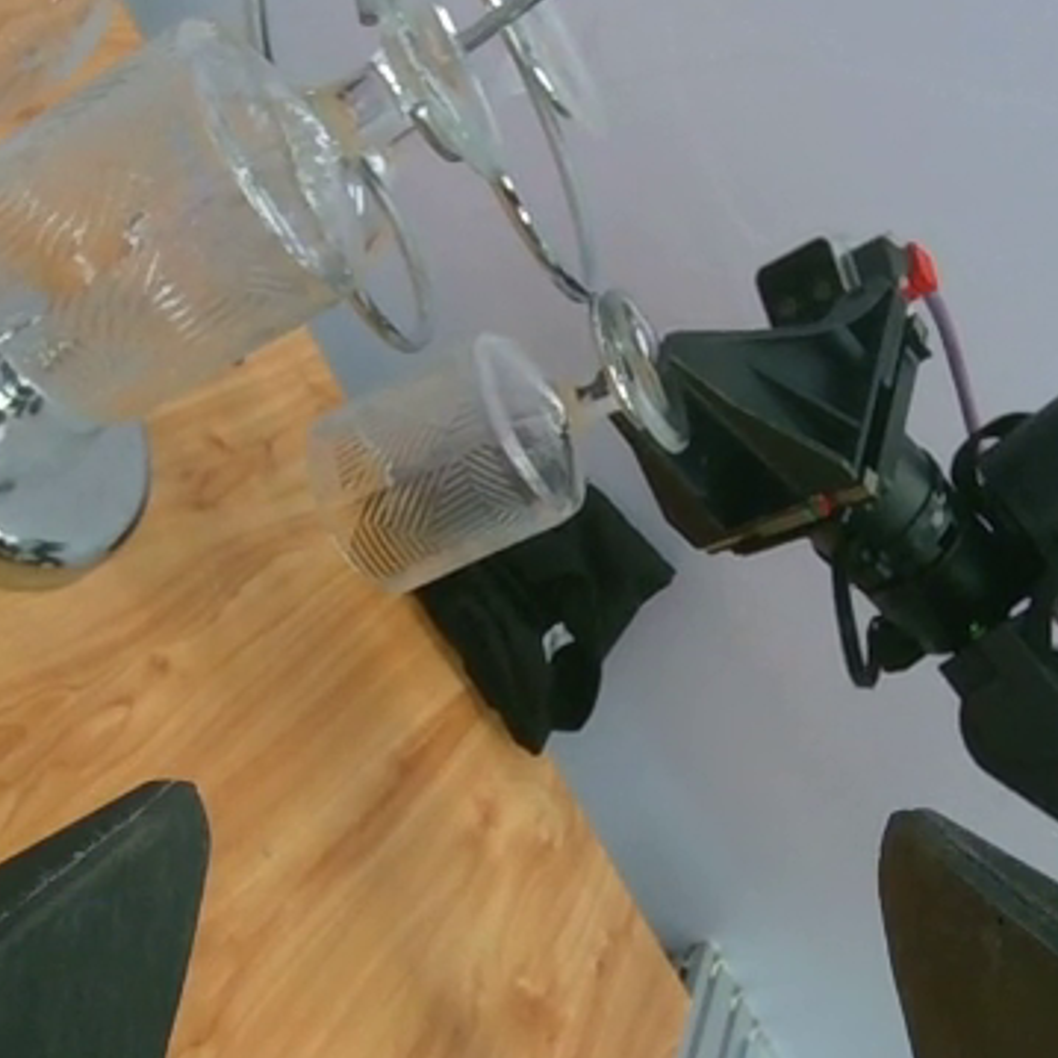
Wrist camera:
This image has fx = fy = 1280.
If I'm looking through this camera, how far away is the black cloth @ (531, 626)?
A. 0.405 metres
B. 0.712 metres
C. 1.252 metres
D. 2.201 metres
B.
